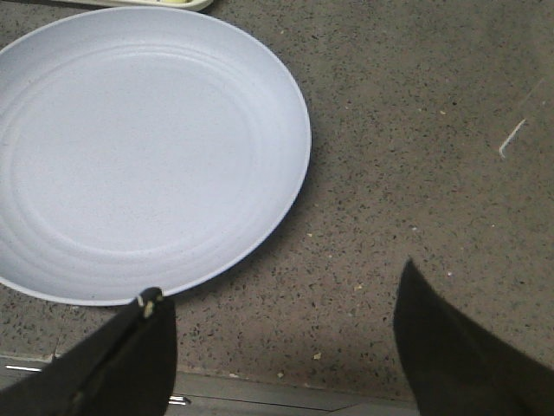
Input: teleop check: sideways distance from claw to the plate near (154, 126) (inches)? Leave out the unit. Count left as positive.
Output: +3.5
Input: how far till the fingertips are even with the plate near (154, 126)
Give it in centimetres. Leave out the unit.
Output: 20.4
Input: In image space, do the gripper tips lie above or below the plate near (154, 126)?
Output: below
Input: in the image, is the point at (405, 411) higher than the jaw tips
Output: no
